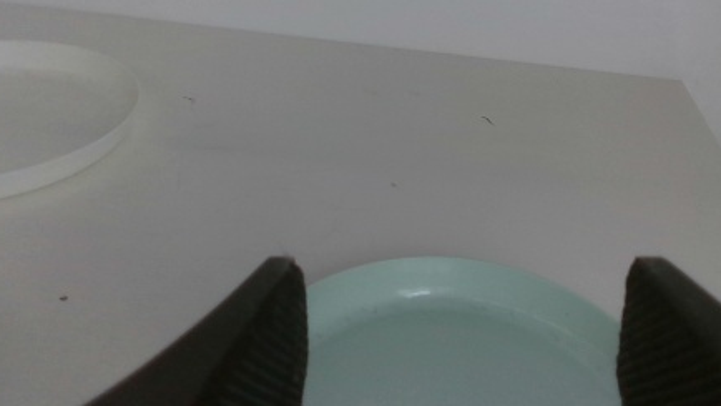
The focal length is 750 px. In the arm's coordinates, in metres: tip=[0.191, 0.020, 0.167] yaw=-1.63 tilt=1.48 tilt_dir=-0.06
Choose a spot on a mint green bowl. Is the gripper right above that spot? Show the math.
Mint green bowl: pixel (447, 331)
Spot straight below the gripper: below the image
Offset right in the image ≈ 0.016 m
Offset up in the image ≈ 0.174 m
Image right, in the arm's axes = (cos(yaw), sin(yaw)) = (cos(-1.63), sin(-1.63)) = (-0.059, -0.998)
Image up, in the arm's axes = (-sin(yaw), cos(yaw)) = (0.998, -0.059)
Move = offset right · image right + offset up · image up = 0.016 · (-0.059, -0.998) + 0.174 · (0.998, -0.059) = (0.173, -0.026) m
Goal = tip + move = (0.191, 0.020) + (0.173, -0.026) = (0.364, -0.006) m
Length of the move = √(0.173² + (-0.026)²) = 0.175 m
Lined up (within 0.02 m)? 0.175 ≥ 0.02, so no
